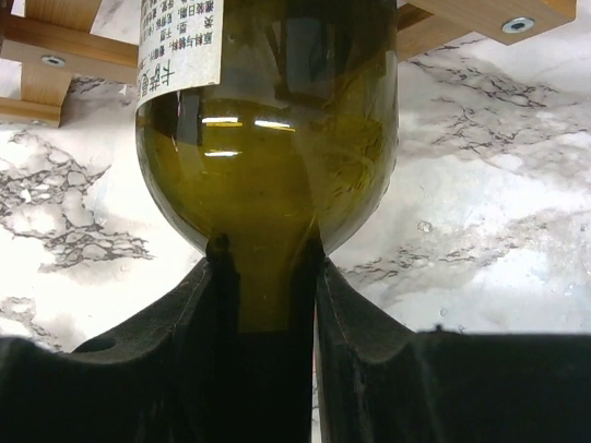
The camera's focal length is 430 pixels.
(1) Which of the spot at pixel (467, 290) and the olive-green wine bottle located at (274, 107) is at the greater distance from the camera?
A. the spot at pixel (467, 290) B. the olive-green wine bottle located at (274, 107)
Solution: A
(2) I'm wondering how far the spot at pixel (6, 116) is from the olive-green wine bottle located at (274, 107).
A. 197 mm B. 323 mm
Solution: A
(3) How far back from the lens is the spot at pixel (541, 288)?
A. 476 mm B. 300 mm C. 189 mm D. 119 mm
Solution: C
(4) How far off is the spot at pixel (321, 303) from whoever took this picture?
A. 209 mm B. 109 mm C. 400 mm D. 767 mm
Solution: B
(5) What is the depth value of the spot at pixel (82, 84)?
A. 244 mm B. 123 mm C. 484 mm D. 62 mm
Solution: A
